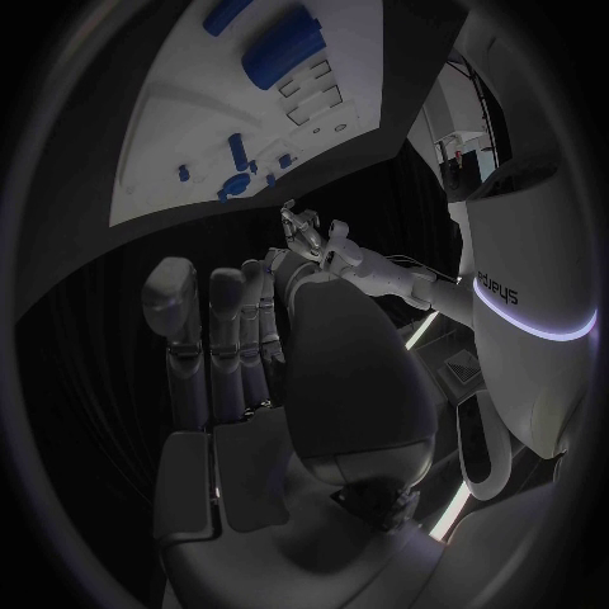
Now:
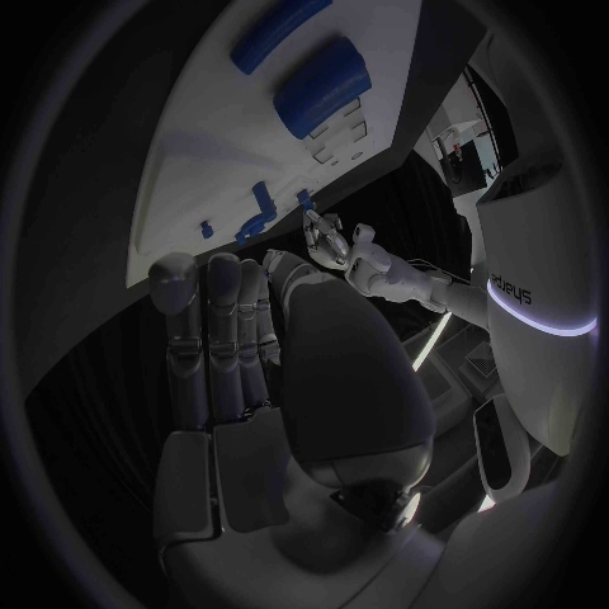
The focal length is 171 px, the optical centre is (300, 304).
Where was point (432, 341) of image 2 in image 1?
[413, 340]
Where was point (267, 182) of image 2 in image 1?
[243, 135]
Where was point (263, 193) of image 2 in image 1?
[238, 146]
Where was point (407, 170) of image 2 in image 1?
[404, 164]
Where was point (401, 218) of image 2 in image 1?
[393, 212]
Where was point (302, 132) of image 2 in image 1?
[265, 82]
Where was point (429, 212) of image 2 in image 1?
[422, 211]
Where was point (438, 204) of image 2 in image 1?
[431, 203]
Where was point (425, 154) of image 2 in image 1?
[425, 153]
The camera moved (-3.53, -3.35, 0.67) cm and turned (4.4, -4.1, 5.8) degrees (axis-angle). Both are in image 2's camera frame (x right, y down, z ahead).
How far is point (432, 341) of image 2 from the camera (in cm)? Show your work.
In image 1: (413, 340)
Lens distortion: too large to triangulate
Depth ≈ 156.8 cm
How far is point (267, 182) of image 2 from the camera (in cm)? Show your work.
In image 1: (243, 135)
Lens distortion: too large to triangulate
Depth ≈ 17.7 cm
